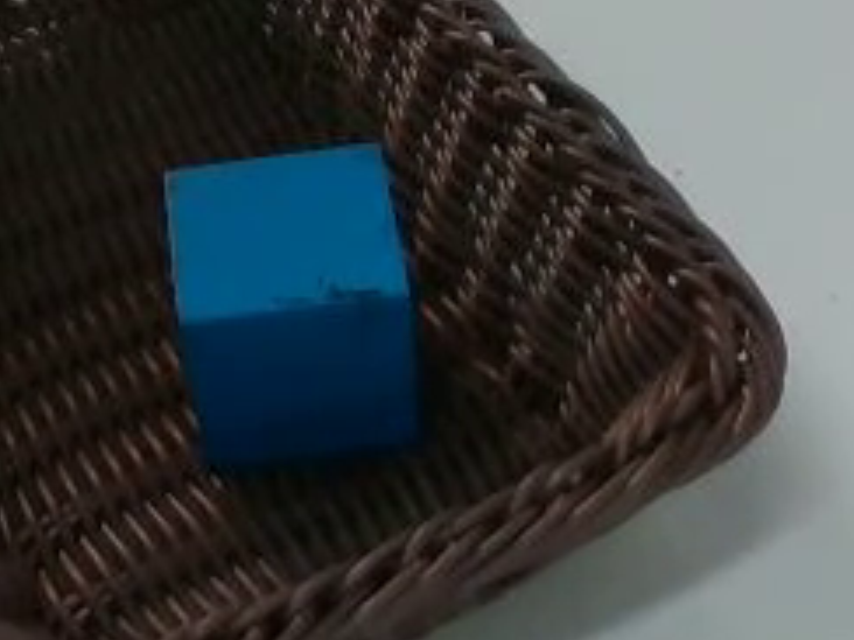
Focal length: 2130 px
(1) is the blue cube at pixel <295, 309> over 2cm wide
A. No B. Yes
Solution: B.
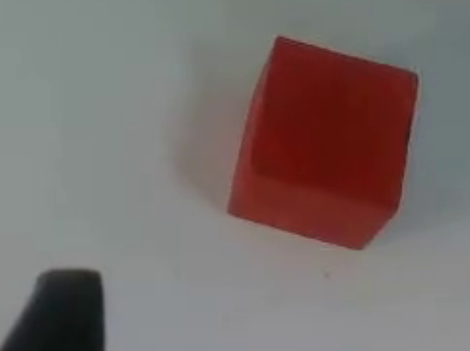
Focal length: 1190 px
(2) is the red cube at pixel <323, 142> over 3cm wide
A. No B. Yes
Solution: B.
